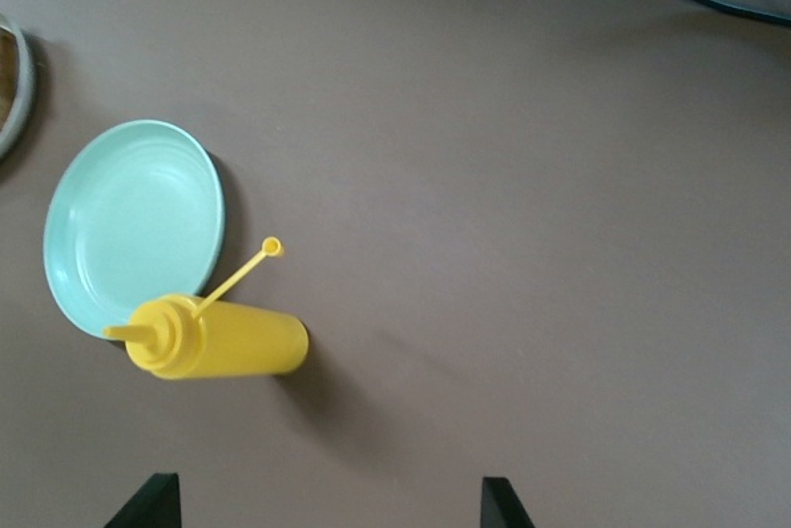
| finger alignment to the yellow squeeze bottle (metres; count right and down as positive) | (-0.09, -0.03) |
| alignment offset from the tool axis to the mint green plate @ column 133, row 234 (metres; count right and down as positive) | (-0.20, -0.08) |
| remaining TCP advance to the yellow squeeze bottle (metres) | 0.11 |
